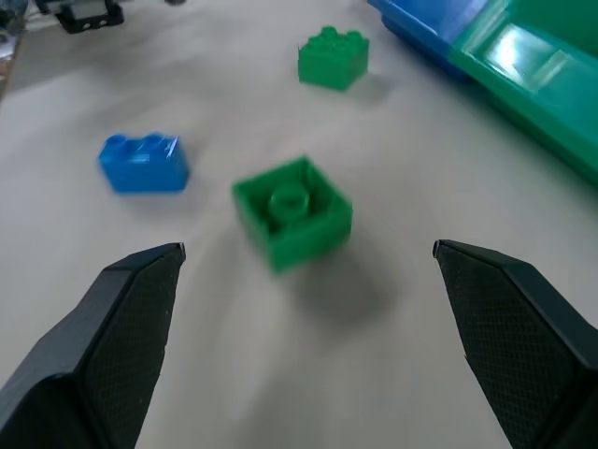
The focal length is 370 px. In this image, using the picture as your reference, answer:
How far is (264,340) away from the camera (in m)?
0.124

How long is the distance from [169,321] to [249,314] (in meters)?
0.045

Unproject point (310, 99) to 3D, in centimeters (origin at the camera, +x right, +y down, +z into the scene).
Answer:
(1.0, -7.1, 21.3)

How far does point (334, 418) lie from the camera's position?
0.357 feet

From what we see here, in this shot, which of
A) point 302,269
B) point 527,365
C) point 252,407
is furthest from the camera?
point 302,269

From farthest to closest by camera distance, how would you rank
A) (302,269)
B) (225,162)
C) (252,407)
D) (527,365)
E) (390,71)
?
1. (390,71)
2. (225,162)
3. (302,269)
4. (252,407)
5. (527,365)

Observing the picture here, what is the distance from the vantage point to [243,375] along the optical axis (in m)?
0.116

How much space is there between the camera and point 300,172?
0.142 meters

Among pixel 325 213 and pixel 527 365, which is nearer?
pixel 527 365

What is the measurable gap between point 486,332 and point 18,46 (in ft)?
1.155

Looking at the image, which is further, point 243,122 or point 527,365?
point 243,122

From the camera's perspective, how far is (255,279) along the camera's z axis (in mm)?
139

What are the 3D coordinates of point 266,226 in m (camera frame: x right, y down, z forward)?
(-0.009, 0.001, 0.125)

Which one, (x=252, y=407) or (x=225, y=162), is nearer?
(x=252, y=407)

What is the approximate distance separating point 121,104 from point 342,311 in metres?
0.179

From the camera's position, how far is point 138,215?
0.161 metres

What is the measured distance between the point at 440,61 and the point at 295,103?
0.090m

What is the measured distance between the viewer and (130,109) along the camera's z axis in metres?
0.212

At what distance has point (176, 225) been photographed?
0.156 meters

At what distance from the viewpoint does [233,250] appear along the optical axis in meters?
0.148

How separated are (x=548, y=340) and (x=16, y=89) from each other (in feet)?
0.971

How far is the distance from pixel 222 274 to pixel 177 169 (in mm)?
53

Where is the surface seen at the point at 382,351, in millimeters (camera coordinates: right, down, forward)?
(29, 42, 122)
